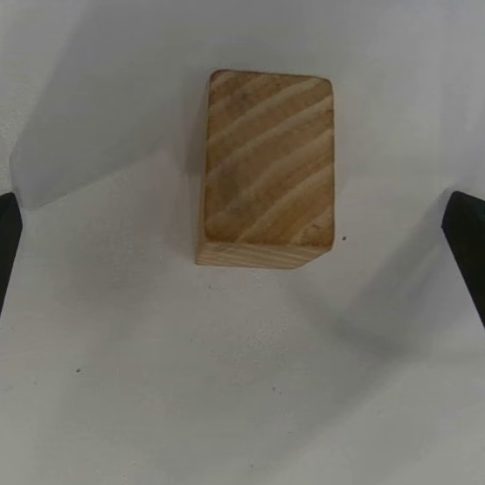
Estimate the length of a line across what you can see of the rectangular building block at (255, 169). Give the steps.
True size ≈ 2.5 cm
Edges: (203, 166), (335, 175)
Apparent size = √((335 − 203)² + (175 − 166)²) = 132 px
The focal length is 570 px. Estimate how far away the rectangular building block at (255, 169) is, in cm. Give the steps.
Distance from the camera = focal length × true size / apparent size = 570 × 2.5 / 132 = 10.8 cm
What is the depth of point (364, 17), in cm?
10.7
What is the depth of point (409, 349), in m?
0.157
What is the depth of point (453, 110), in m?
0.118
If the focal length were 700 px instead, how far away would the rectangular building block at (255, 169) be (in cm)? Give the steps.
Distance from the camera = focal length × true size / apparent size = 700 × 2.5 / 132 = 13.3 cm
